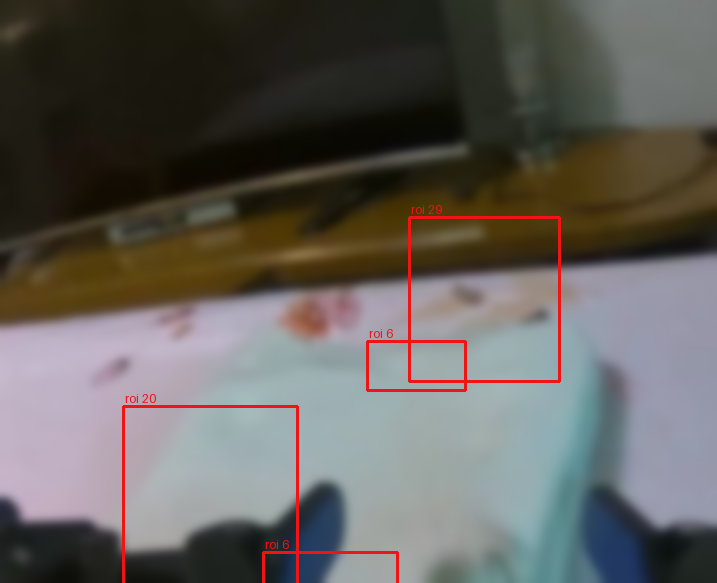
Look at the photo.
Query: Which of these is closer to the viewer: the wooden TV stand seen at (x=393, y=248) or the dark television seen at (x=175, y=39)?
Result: The wooden TV stand.
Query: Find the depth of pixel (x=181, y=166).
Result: ~1004 millimetres.
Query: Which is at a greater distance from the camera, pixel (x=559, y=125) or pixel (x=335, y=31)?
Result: Pixel (x=559, y=125).
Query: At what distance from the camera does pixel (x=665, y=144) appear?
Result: ~871 millimetres.
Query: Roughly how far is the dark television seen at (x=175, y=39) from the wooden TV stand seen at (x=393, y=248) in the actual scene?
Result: ~481 millimetres.
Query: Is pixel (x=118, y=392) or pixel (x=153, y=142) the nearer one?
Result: Pixel (x=118, y=392).
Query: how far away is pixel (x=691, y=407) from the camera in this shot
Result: ~251 millimetres.
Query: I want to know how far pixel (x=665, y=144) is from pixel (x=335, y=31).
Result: ~495 millimetres.
